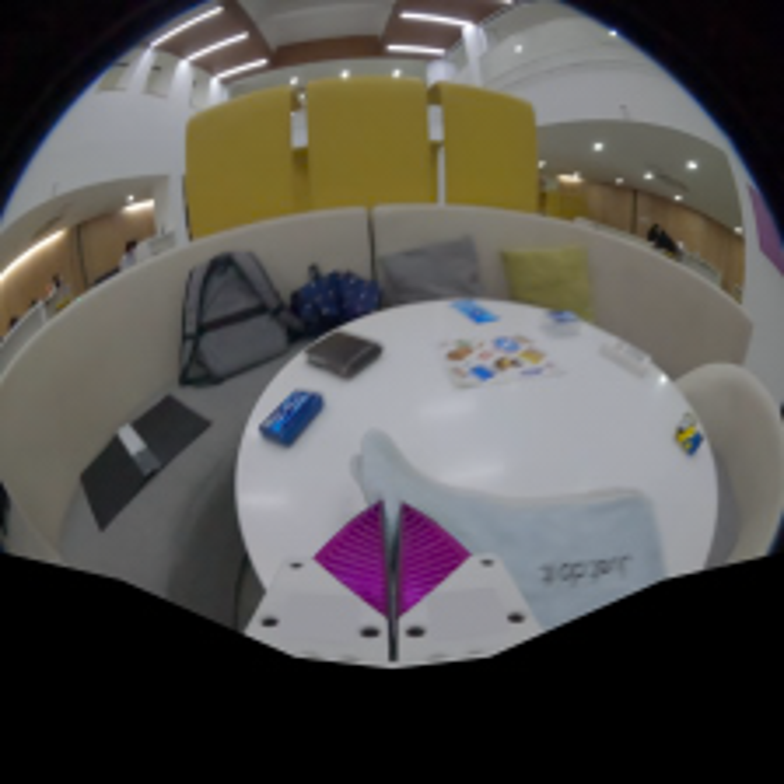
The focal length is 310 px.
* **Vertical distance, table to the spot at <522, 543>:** 0.038 m.
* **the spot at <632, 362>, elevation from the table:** 0.017 m.
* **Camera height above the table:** 0.288 m.
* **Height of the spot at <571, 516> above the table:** 0.034 m.
